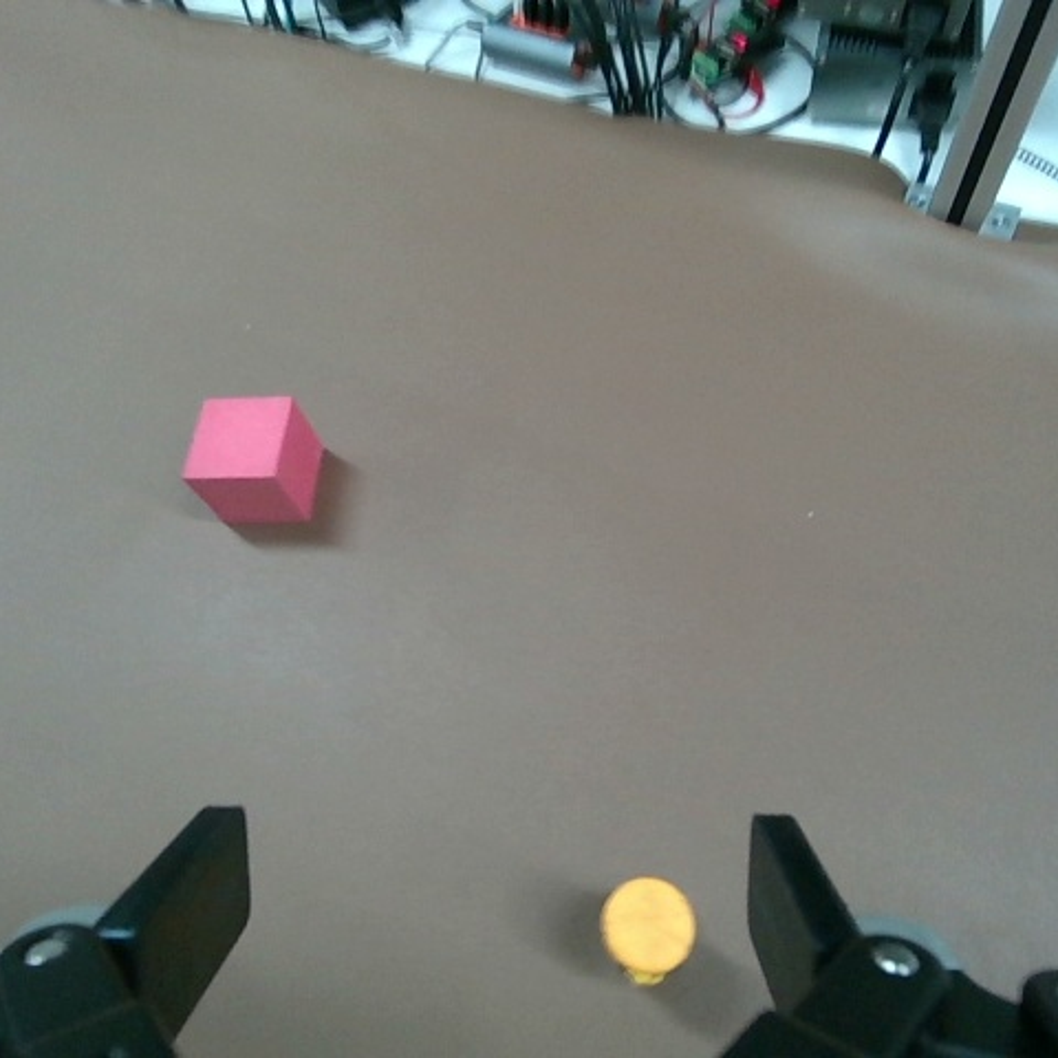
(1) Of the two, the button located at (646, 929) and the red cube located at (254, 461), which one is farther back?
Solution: the red cube
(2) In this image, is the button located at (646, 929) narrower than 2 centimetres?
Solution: no
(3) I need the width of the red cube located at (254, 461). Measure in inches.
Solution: 3.3 inches
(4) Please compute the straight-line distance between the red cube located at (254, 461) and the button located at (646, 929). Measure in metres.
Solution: 0.340 metres
